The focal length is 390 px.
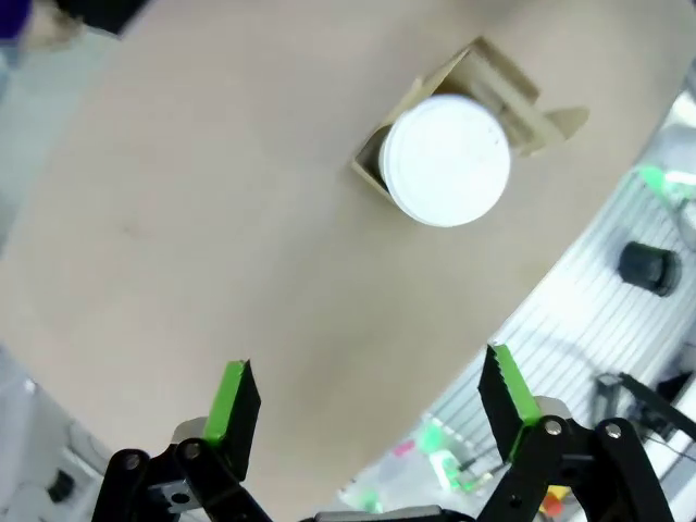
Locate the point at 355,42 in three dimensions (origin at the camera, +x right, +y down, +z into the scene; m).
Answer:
(0.008, -0.252, 0.395)

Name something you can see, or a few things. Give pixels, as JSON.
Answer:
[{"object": "carrier", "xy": [512, 83]}]

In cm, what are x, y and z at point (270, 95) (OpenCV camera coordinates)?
(-8.6, -19.0, 40.4)

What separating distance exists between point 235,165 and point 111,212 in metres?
0.170

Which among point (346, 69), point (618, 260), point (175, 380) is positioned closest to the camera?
point (346, 69)

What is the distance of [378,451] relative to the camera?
0.492 meters

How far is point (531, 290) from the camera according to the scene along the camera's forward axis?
0.458 meters

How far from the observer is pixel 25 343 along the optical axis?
1.472 feet

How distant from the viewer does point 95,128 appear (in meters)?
0.398

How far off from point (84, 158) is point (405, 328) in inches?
17.86

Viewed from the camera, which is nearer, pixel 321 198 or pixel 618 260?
pixel 321 198

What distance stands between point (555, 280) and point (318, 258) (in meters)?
0.431

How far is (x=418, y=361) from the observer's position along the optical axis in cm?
47.0

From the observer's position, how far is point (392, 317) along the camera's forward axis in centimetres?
45.7

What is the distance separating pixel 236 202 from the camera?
426 mm

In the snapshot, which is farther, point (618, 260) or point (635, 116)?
point (618, 260)

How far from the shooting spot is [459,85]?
0.260 metres

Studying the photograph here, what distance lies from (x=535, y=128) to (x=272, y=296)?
326mm
